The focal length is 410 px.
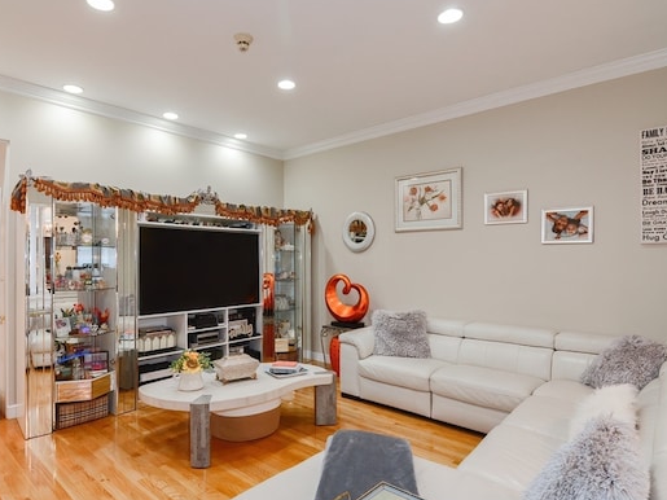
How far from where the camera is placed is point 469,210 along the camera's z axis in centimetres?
437

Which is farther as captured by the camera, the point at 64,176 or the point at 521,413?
the point at 64,176

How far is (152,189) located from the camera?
14.9ft

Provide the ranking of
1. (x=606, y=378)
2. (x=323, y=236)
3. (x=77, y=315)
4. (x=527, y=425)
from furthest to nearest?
(x=323, y=236)
(x=77, y=315)
(x=606, y=378)
(x=527, y=425)

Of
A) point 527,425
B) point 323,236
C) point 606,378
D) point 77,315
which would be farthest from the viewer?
point 323,236

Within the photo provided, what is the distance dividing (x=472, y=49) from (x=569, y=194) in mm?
1571

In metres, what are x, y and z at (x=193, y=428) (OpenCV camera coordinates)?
(-0.94, 1.19, 2.73)

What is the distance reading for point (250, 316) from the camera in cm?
528

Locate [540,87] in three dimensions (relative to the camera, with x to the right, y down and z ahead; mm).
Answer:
(1873, -1476, 3860)

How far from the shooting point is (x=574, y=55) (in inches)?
131

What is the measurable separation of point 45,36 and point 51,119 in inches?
47.3

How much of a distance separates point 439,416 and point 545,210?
2082 mm

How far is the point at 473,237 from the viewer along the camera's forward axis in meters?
4.34

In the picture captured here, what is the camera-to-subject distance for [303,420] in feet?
11.8

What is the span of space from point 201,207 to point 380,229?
6.99ft

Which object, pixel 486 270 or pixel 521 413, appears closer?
pixel 521 413

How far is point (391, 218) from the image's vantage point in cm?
498

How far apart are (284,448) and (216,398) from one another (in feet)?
2.15

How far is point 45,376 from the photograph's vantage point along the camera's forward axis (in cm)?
331

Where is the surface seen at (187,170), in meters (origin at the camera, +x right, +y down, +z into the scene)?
(-1.76, -0.96, 4.88)

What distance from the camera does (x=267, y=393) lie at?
3.02 meters

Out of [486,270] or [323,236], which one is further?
[323,236]

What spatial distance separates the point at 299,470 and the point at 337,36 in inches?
108
